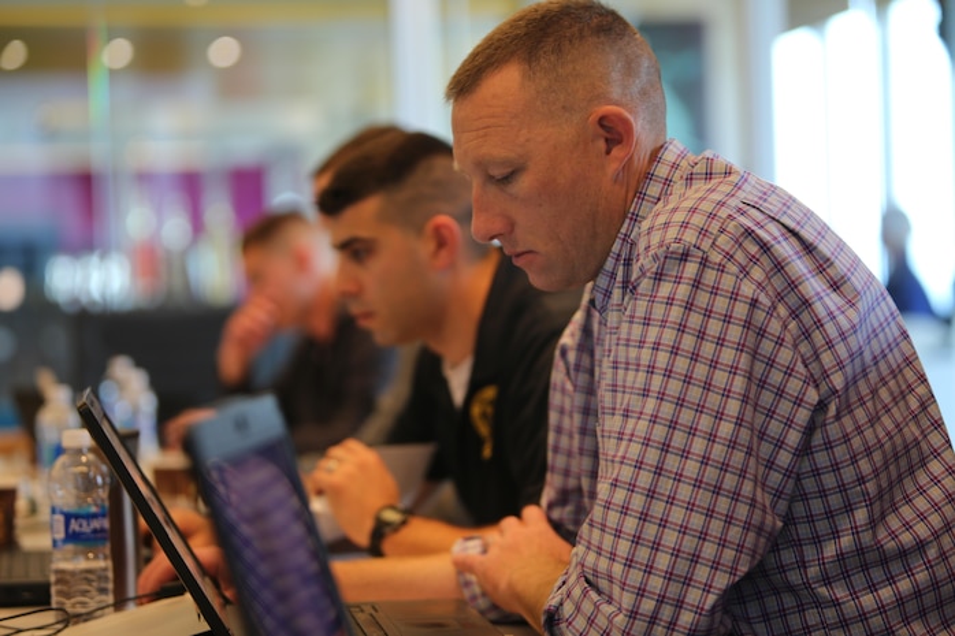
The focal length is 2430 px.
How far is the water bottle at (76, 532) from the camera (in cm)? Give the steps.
Opposite edges: (77, 429), (82, 613)
Actual size ≈ 19.8 cm
Size in pixels = √((82 − 77)² + (613 − 429)²) = 184 px
Depth = focal length × actual size ÷ size in pixels = 2430 × 19.8 ÷ 184 = 261.5 cm
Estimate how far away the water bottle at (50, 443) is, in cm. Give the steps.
Opposite edges: (71, 389), (38, 475)
Actual size ≈ 13.7 cm
Size in pixels = √((71 − 38)² + (475 − 389)²) = 92 px
Depth = focal length × actual size ÷ size in pixels = 2430 × 13.7 ÷ 92 = 361.9 cm
